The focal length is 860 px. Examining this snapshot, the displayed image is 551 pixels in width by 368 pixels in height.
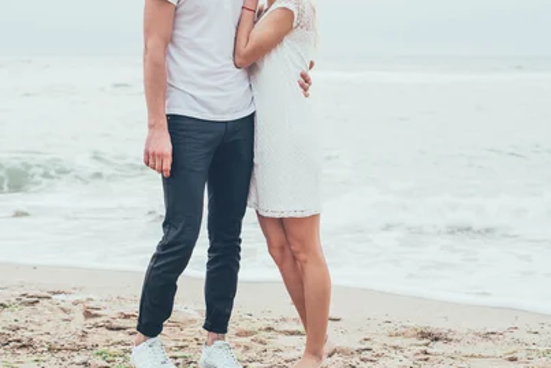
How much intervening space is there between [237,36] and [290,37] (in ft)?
0.71

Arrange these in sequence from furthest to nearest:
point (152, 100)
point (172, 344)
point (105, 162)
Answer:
point (105, 162), point (172, 344), point (152, 100)

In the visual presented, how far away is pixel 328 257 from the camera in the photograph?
6947 mm

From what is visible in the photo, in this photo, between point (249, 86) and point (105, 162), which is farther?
point (105, 162)

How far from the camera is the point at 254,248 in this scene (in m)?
7.07

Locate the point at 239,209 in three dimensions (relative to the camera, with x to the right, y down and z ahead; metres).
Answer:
(-0.15, 0.11, 3.56)

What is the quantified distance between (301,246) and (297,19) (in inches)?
36.5

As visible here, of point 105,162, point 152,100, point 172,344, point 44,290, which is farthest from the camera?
point 105,162

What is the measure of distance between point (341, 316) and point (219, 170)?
80.0 inches

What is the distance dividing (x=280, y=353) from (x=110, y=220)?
4582 mm

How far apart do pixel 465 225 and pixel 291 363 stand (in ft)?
15.7

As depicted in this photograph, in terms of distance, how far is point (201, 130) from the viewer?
132 inches

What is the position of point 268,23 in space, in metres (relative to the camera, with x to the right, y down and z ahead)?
(-0.03, -0.63, 3.35)

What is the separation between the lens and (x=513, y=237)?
7.94 metres

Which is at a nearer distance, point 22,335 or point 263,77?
point 263,77

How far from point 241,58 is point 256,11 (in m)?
0.26

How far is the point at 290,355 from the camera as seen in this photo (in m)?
4.14

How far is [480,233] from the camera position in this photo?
807 centimetres

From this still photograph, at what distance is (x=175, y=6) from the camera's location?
3290 mm

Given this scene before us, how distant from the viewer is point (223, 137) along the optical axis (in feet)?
11.2

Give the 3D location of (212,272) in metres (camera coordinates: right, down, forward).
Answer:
(-0.27, 0.38, 3.70)

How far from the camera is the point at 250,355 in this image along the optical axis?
4118 mm
